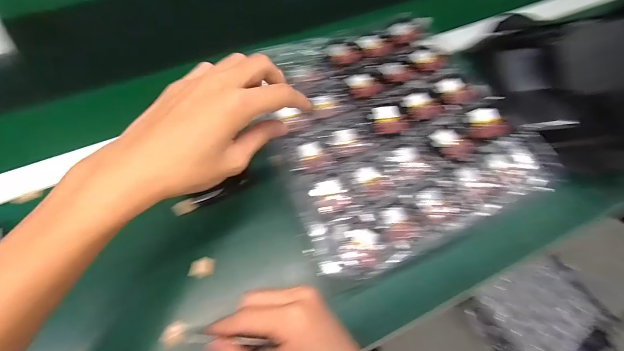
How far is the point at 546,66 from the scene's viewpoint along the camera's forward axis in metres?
0.388

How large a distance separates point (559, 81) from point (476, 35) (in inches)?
5.60

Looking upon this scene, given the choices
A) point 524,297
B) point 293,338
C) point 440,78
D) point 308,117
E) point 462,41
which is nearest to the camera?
point 293,338

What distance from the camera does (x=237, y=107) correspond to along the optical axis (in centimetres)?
21.4

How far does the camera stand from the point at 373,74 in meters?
0.384

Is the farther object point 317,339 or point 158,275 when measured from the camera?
point 158,275

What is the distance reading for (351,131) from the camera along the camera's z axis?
35.0cm

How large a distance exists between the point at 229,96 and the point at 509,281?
39.04 inches

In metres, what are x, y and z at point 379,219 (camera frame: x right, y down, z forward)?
(0.067, 0.043, 0.306)

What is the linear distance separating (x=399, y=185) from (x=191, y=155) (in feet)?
0.706

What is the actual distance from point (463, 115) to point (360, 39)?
170mm

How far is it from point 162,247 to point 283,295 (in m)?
0.261

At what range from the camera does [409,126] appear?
350 millimetres

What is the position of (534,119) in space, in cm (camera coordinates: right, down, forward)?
(30.0, -7.6, 42.2)

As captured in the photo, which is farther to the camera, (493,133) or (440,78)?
(440,78)

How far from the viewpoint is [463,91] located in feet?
1.209

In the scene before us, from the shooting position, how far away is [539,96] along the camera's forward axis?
40.1 centimetres

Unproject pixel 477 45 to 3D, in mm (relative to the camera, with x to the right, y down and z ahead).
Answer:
(249, -197, 464)

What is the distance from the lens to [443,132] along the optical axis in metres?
0.350

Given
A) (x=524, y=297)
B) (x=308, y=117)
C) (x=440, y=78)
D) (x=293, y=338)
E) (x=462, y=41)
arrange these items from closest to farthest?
(x=293, y=338), (x=308, y=117), (x=440, y=78), (x=462, y=41), (x=524, y=297)

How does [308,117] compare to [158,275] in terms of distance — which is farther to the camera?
[158,275]

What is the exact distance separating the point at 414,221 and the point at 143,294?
376 mm
